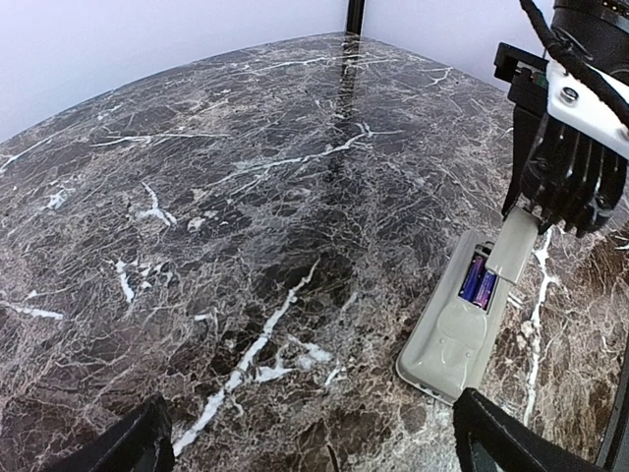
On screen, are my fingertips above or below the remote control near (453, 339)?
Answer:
Below.
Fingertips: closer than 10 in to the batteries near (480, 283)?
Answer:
Yes.
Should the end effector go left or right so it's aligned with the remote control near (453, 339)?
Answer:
right
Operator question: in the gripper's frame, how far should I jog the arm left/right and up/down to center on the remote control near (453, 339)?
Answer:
3.1 in to the right / 1.3 in down.
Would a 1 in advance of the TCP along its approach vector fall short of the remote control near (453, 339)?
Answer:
Yes.
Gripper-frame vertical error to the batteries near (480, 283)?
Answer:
0.8 in down.
